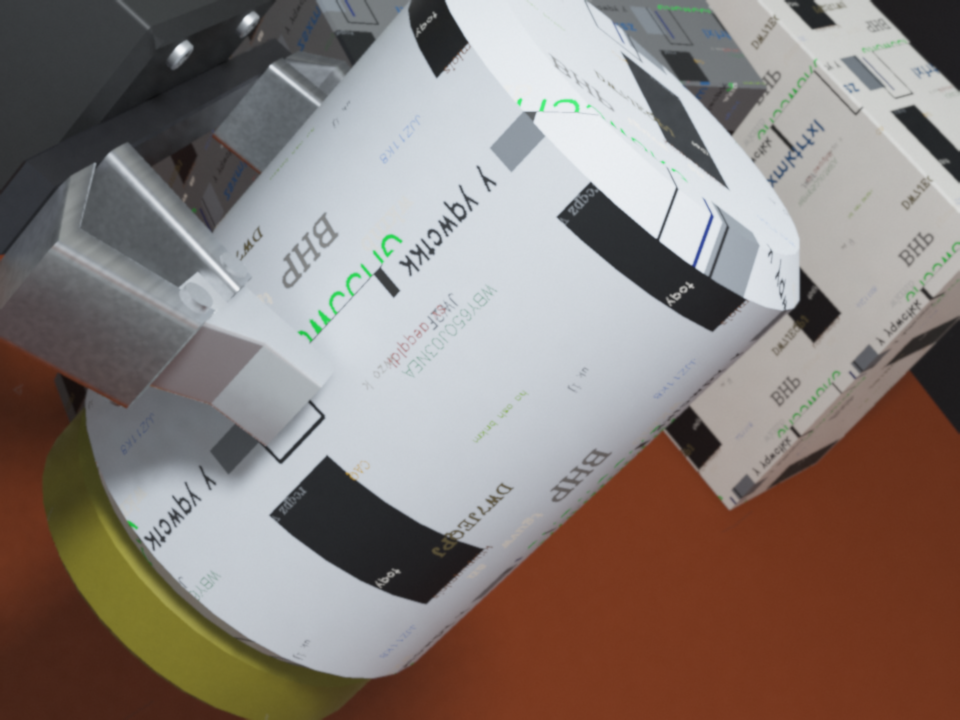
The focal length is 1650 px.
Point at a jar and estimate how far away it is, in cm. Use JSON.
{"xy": [464, 341], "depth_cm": 24.1}
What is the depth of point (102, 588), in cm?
27.2
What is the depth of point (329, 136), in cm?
25.4
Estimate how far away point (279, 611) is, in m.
0.263
